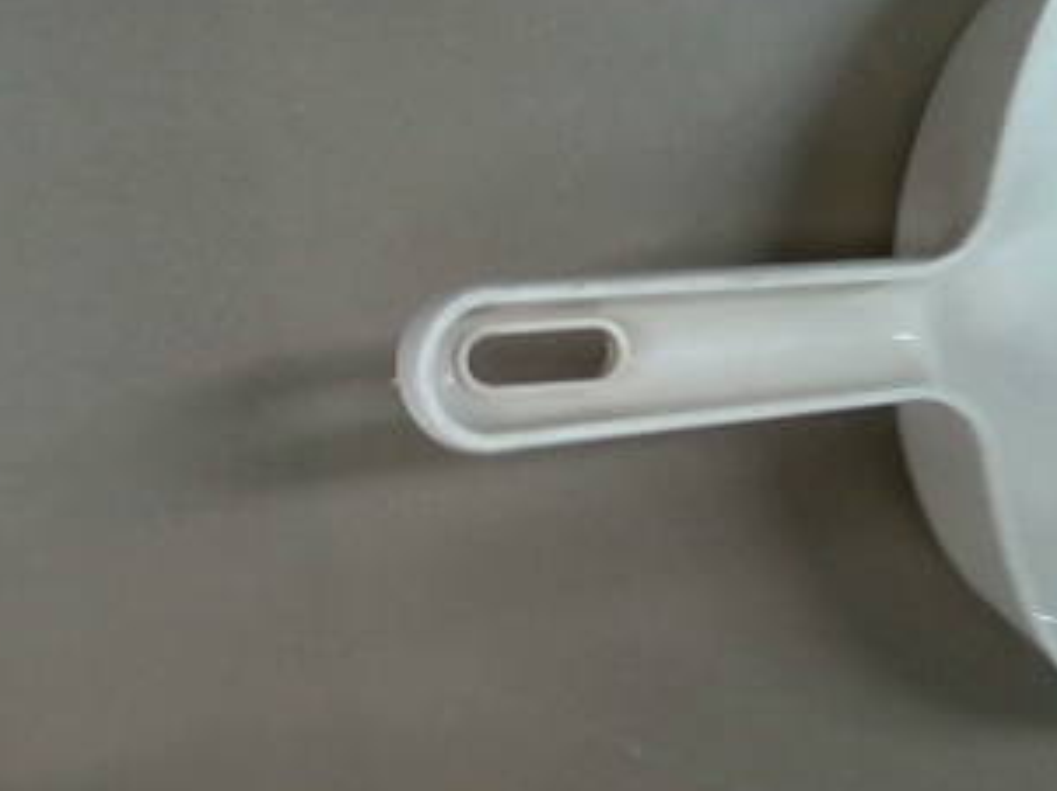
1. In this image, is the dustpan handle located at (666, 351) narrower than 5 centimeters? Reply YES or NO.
YES.
